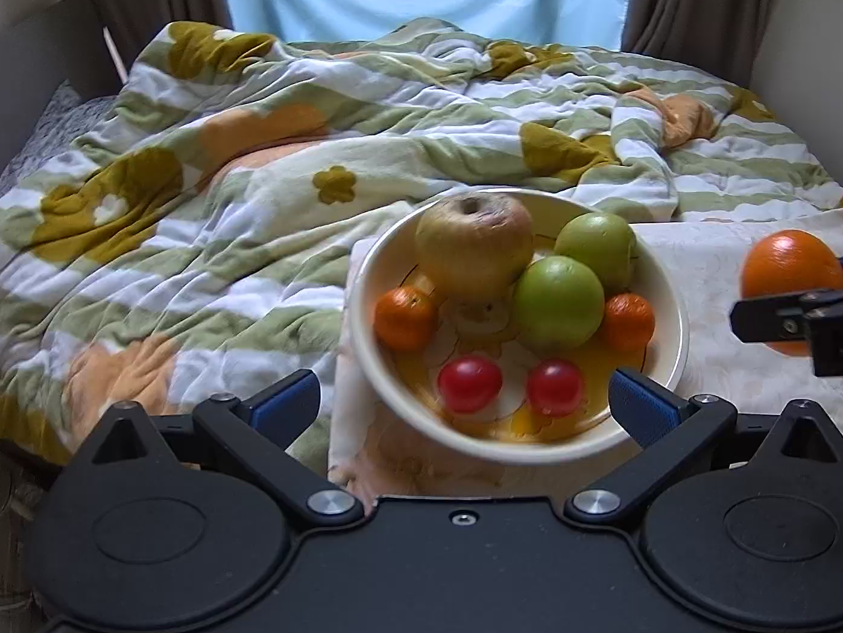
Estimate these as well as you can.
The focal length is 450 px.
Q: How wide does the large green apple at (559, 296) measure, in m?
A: 0.050 metres
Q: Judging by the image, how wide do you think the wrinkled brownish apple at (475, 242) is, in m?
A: 0.065 metres
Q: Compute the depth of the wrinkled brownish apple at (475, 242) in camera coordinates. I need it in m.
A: 0.240 metres
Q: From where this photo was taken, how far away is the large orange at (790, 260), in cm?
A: 14.8 centimetres
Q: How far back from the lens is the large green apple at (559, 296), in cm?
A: 23.0 centimetres
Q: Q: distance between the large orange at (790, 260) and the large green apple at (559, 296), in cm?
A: 11.8 centimetres
